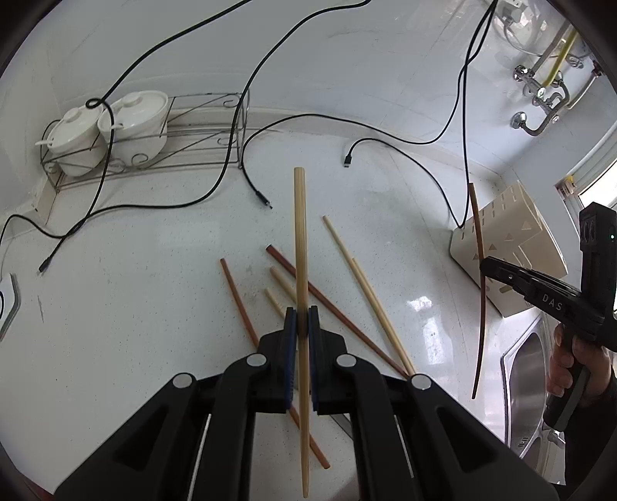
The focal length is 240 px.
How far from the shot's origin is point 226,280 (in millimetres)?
242

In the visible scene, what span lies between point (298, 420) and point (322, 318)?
0.373ft

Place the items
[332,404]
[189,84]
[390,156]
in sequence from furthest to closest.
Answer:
[390,156] → [189,84] → [332,404]

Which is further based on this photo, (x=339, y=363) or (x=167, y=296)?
(x=167, y=296)

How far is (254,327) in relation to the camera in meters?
0.230

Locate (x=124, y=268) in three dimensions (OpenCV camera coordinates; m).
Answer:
(-0.202, 0.011, 0.209)

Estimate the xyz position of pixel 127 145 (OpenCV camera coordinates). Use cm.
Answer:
(-20.7, -13.2, 19.5)

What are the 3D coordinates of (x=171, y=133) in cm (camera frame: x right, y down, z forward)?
(-20.3, -18.9, 28.1)

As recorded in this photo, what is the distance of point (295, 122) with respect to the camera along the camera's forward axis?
1.140ft

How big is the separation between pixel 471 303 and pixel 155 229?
0.482 meters

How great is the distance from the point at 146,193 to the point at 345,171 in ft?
0.966

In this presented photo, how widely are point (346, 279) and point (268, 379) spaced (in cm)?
21.5

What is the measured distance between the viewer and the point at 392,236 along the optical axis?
0.327 metres

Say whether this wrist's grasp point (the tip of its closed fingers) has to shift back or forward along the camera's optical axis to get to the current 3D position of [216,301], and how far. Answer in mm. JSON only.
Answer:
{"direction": "forward", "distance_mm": 100}

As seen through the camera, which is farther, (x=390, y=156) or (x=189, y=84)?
(x=390, y=156)

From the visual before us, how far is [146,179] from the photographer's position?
0.813 feet

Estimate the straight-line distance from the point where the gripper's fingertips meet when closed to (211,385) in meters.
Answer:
0.072

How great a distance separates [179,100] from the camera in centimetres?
25.4

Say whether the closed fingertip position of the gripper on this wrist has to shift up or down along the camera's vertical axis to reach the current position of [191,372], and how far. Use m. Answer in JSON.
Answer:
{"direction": "down", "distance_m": 0.077}

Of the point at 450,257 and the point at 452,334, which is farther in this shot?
the point at 450,257

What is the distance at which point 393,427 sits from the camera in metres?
0.044

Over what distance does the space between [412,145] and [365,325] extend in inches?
16.26

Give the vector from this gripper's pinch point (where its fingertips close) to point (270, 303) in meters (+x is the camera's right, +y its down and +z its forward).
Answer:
(-0.036, 0.013, 0.115)

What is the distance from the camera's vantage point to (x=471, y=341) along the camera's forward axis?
0.294 meters

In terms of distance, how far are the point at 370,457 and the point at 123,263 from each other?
0.928 ft

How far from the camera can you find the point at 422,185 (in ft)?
1.373

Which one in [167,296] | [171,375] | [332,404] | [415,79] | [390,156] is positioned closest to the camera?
[332,404]
